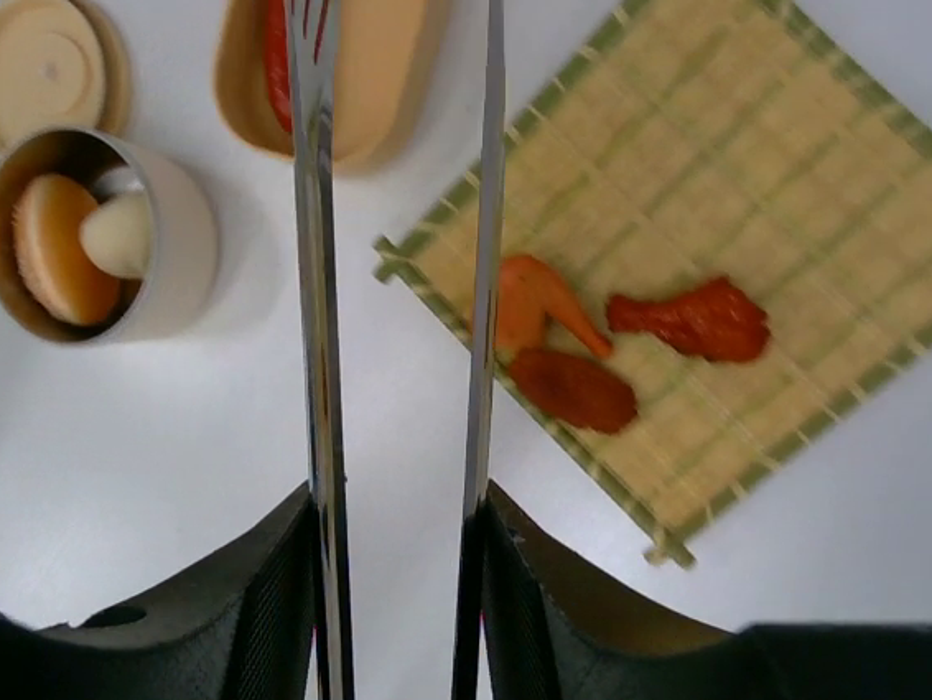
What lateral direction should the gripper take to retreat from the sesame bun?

Right.

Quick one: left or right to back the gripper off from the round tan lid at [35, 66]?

Right.

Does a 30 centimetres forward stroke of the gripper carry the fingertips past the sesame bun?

Yes.

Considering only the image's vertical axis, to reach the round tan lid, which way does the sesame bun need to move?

Up.

